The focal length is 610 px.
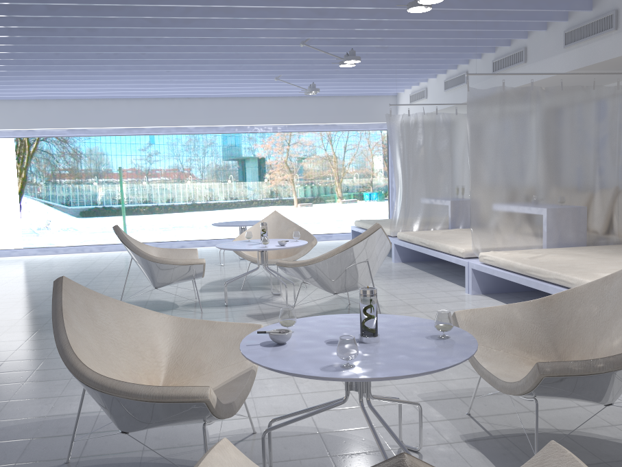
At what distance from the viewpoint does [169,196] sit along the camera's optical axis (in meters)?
11.6

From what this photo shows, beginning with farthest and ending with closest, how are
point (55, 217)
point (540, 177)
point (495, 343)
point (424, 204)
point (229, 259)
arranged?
point (55, 217) > point (229, 259) > point (424, 204) > point (540, 177) > point (495, 343)

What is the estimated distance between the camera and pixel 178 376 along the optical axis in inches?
101

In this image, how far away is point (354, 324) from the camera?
7.77ft

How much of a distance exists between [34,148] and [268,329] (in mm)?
10289

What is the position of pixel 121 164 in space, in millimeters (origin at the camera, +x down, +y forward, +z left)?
(-1301, 11440, 3573)

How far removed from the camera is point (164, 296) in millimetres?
5919

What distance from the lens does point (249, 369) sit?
2504 millimetres

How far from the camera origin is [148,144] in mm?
11499

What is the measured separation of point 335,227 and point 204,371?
32.2 ft

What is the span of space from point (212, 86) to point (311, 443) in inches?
281

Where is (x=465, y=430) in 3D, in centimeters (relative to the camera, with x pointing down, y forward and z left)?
(85, 263, -67)

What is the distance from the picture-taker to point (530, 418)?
8.99 feet

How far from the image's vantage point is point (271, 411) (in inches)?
114

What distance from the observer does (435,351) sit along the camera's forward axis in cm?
197

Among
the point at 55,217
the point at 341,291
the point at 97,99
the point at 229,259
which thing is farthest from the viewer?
the point at 55,217

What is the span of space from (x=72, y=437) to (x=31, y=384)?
46.1 inches

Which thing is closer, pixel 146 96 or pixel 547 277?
pixel 547 277

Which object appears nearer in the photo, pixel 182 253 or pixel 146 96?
pixel 182 253

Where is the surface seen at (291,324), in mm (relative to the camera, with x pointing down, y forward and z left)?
(337, 2251, 71)

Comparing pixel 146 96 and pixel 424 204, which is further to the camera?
pixel 146 96

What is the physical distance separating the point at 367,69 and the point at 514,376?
19.7ft

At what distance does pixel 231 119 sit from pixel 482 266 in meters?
5.87
